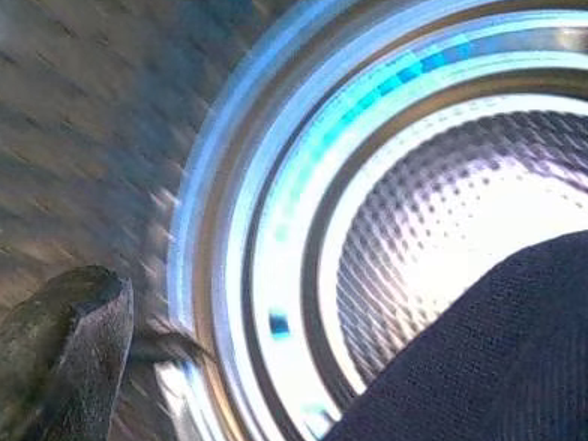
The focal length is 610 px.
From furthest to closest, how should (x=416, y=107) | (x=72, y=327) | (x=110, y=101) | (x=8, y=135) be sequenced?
(x=416, y=107) → (x=110, y=101) → (x=8, y=135) → (x=72, y=327)

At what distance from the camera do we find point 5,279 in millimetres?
376

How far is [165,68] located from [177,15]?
0.140ft

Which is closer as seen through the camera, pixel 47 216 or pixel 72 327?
pixel 72 327

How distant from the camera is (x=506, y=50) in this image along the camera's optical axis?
20.75 inches

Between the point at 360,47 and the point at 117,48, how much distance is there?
0.711ft

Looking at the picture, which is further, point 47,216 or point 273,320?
point 273,320

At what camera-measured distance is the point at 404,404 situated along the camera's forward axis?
0.097 m

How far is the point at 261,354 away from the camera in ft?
1.858

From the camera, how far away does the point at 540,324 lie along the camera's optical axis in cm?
9.3

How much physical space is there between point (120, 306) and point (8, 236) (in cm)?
33.0

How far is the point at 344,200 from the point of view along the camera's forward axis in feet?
1.916

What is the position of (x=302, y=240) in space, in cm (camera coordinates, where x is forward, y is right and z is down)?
(58.3, 0.7, 2.0)

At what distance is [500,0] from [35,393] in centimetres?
52.7

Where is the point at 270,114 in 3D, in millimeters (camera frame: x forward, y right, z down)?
(554, -22, -95)

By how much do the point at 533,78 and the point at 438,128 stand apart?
0.083 meters

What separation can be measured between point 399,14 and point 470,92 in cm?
9.2

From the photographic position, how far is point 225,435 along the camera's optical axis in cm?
54.1

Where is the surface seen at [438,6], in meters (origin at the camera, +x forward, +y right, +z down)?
(0.520, 0.116, -0.173)

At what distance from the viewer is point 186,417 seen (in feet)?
1.748

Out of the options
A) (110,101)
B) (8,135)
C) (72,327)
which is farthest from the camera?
(110,101)

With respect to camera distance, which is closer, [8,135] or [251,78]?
[8,135]

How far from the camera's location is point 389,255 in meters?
0.579
